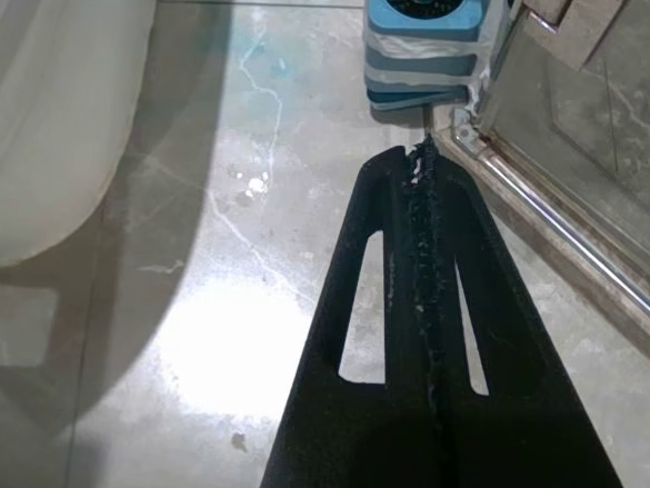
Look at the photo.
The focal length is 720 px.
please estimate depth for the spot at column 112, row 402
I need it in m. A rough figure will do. about 0.68m
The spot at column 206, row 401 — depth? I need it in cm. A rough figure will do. about 67cm
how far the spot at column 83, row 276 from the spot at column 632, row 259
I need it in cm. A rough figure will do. about 52cm
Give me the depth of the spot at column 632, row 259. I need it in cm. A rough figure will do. about 64cm
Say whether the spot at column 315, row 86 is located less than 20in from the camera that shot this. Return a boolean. false
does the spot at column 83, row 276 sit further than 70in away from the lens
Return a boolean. false
